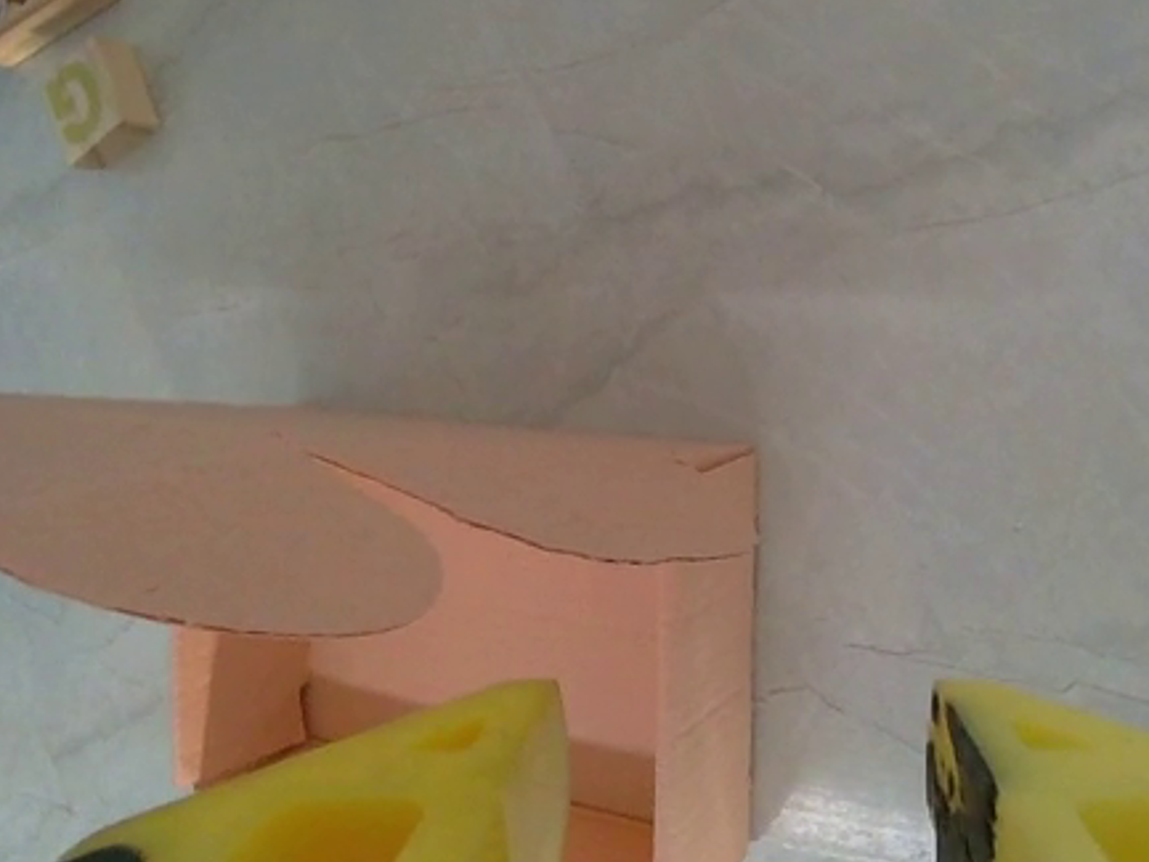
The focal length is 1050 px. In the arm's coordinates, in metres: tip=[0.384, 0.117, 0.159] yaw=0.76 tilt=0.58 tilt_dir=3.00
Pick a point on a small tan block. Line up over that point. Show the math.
Small tan block: pixel (94, 94)
Where the gripper would land: (995, 493)
Gap right in the image ≈ -0.268 m
Gap up in the image ≈ 0.113 m
Image right, in the arm's axes = (cos(yaw), sin(yaw)) = (cos(0.76), sin(0.76)) = (0.725, 0.689)
Image up, in the arm's axes = (-sin(yaw), cos(yaw)) = (-0.689, 0.725)
Move = gap right * image right + gap up * image up = -0.268 * (0.725, 0.689) + 0.113 * (-0.689, 0.725) = (-0.272, -0.103) m
New position = tip + move = (0.384, 0.117) + (-0.272, -0.103) = (0.112, 0.014) m
Distance to move = sqrt((-0.272)^2 + (-0.103)^2) = 0.291 m
Lined up to begin with (within 0.02 m)? 0.291 >= 0.02, so no
